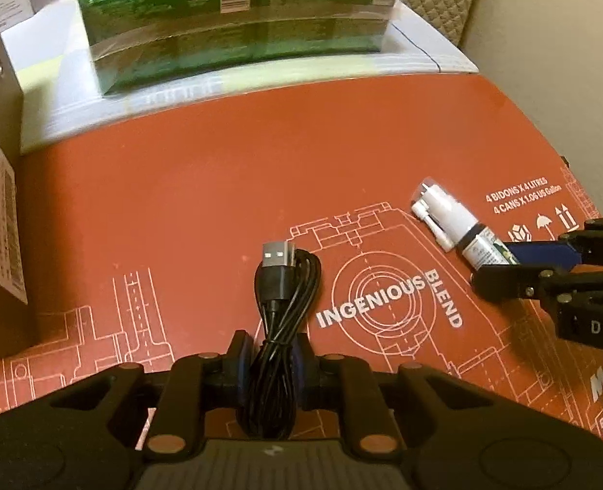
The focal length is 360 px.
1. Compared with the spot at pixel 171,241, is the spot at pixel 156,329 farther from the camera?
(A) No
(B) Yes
(A) No
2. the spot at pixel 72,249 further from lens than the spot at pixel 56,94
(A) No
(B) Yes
(A) No
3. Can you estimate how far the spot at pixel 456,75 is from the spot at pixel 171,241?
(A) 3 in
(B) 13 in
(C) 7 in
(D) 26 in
(B) 13 in
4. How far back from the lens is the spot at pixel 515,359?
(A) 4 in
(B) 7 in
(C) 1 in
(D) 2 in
(B) 7 in
